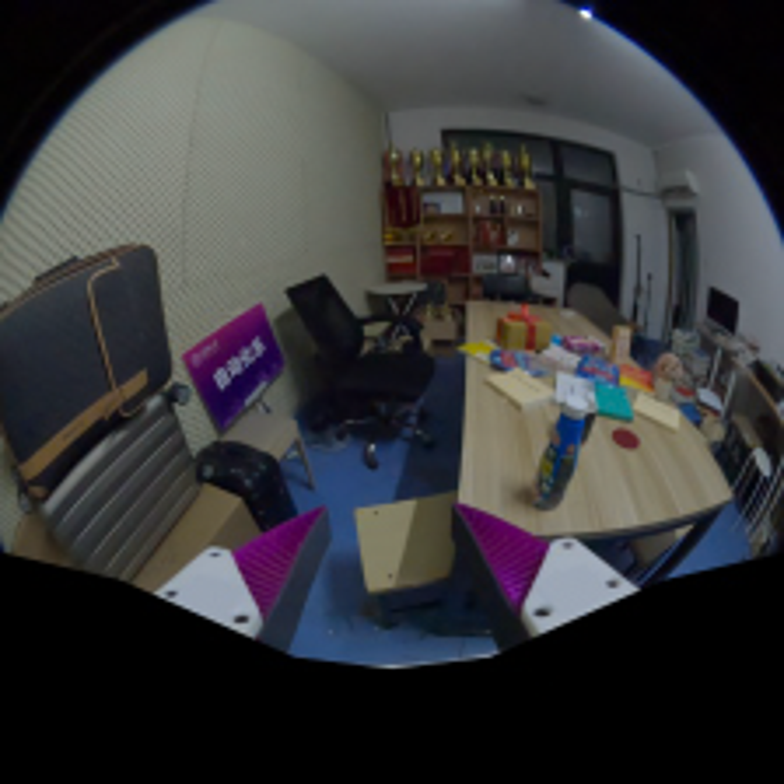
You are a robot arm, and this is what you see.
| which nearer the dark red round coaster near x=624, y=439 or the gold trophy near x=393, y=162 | The dark red round coaster |
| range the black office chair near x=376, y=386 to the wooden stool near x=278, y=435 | 551 millimeters |
